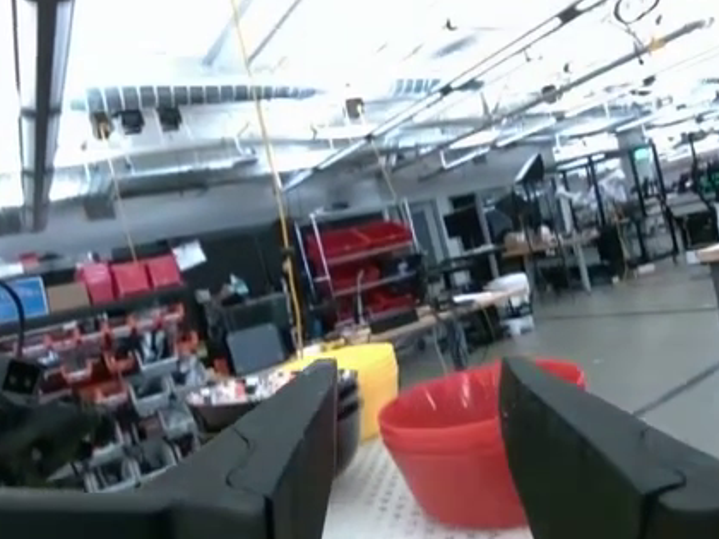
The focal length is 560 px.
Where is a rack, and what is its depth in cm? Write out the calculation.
Location: (348, 252)
Edges: (306, 271), (396, 257)
Apparent size = √((396 − 306)² + (271 − 257)²) = 91 px
Real size ≈ 77.8 cm
Depth = focal length × real size ÷ apparent size = 560 × 77.8 ÷ 91 = 478.8 cm
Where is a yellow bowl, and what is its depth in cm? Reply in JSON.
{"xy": [375, 363], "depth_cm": 47.5}
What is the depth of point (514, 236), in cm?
563.1
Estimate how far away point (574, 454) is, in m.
0.07
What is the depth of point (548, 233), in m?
5.71
